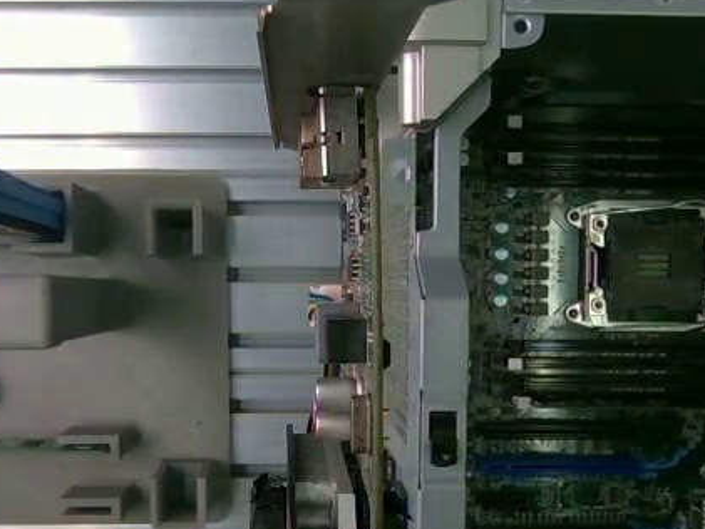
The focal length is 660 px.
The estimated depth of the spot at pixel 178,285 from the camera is 38.5 centimeters.
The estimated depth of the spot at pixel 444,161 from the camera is 25.1 centimeters.
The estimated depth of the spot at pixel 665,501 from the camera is 39.2 centimeters.
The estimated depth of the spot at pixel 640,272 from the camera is 39.4 centimeters.
